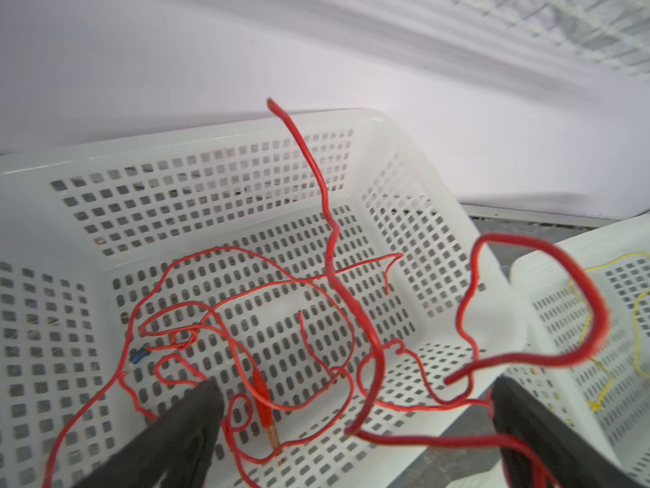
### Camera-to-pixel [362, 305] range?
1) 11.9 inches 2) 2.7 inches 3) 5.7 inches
1) 11.9 inches

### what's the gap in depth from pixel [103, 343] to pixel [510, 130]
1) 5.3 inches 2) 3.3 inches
2) 3.3 inches

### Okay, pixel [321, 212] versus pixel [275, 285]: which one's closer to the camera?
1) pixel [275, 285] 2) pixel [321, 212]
1) pixel [275, 285]

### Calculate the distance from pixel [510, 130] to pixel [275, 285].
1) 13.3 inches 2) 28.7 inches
1) 13.3 inches

